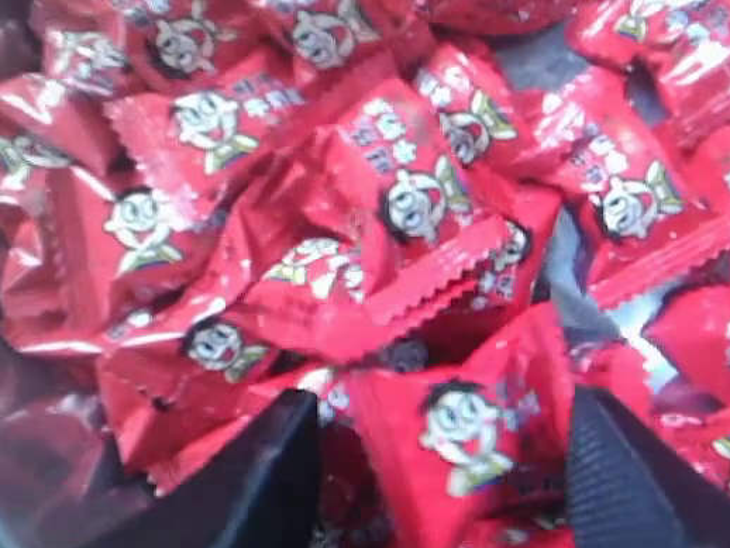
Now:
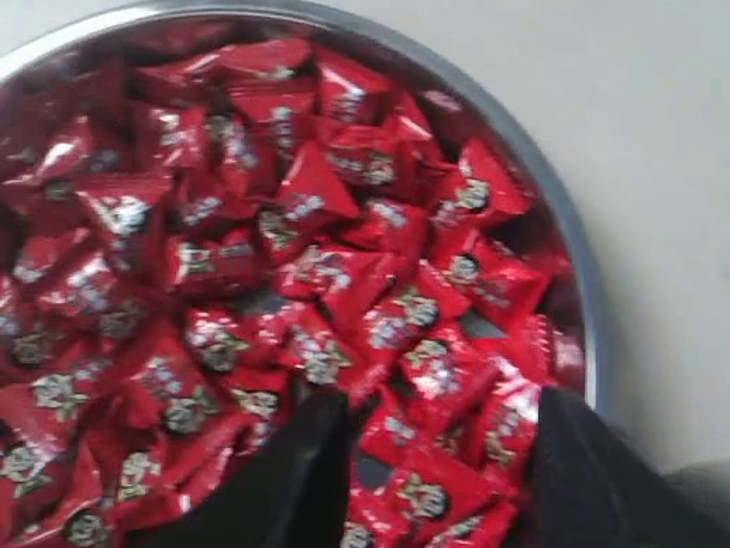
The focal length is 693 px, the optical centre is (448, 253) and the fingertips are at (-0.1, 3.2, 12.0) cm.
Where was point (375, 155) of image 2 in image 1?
out of view
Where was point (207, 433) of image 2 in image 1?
[446, 243]
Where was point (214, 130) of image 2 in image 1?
out of view
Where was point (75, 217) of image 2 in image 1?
out of view
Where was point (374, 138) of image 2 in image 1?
out of view
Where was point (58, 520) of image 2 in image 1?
[179, 321]
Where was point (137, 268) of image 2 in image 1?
out of view
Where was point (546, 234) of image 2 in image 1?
out of view
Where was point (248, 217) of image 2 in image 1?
out of view
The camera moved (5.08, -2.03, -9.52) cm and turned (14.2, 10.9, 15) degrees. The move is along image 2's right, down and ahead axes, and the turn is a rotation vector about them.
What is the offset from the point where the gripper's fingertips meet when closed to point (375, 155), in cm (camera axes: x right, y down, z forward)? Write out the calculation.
Same point in image 1: out of view, so can't triangulate
Estimated depth ≈ 23.3 cm
Right of the camera = (x − centre x) × depth ÷ focal length = (375 − 448) × 23.3 ÷ 693 = -2.5 cm
Down from the camera = (y − centre y) × depth ÷ focal length = (155 − 253) × 23.3 ÷ 693 = -3.3 cm
From the fingertips = (right, down, depth) − fingertips = (-2.5, -3.3, 23.3) − (-0.1, 3.2, 12.0) = (-2.4, -6.5, 11.3) cm
Is that point where the fingertips would close? no
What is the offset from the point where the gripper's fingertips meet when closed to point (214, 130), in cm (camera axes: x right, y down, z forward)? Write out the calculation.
Same point in image 1: out of view, so can't triangulate
Estimated depth ≈ 23.0 cm
Right of the camera = (x − centre x) × depth ÷ focal length = (214 − 448) × 23.0 ÷ 693 = -7.8 cm
Down from the camera = (y − centre y) × depth ÷ focal length = (130 − 253) × 23.0 ÷ 693 = -4.1 cm
From the fingertips = (right, down, depth) − fingertips = (-7.8, -4.1, 23.0) − (-0.1, 3.2, 12.0) = (-7.7, -7.3, 11.0) cm
Is that point where the fingertips would close? no
